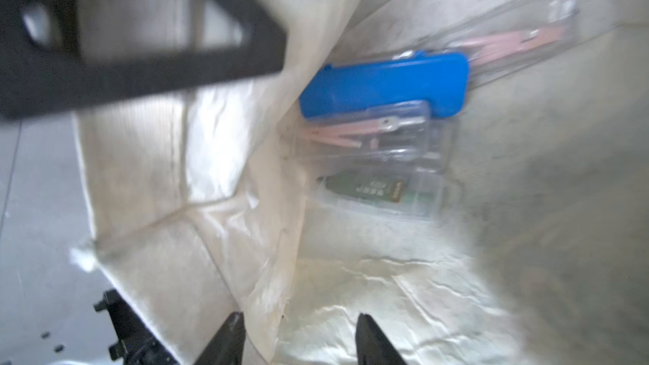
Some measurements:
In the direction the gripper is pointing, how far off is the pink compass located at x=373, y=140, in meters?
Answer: 0.172 m
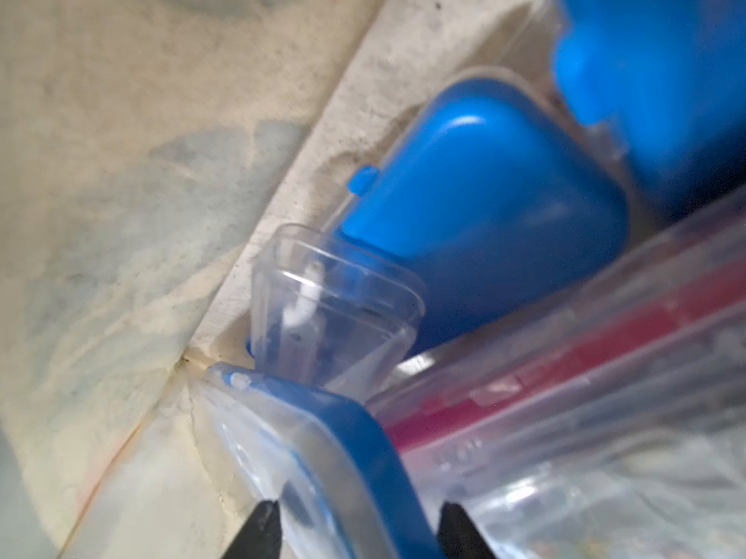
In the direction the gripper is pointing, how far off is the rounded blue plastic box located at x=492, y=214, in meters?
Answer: 0.018 m
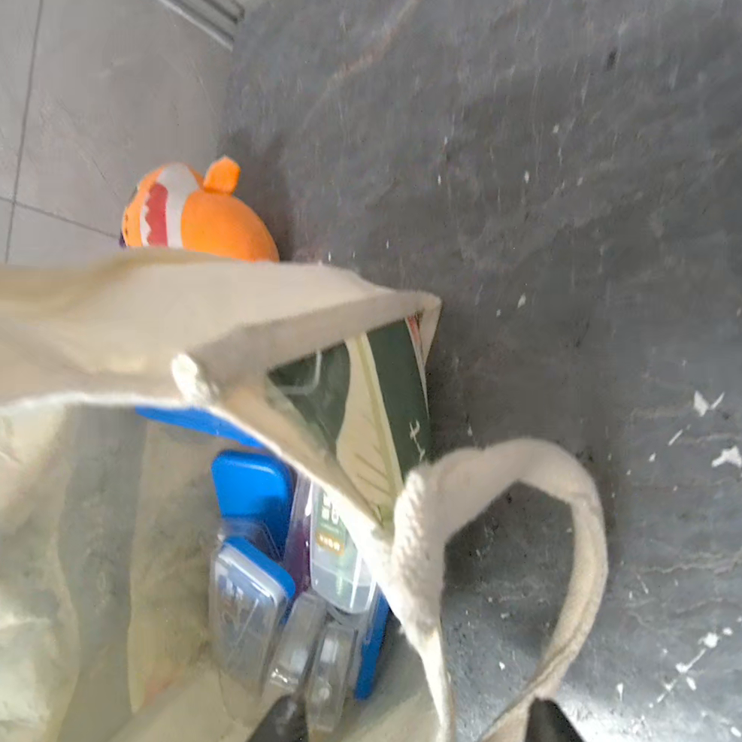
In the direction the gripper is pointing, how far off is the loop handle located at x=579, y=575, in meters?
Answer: 0.117 m
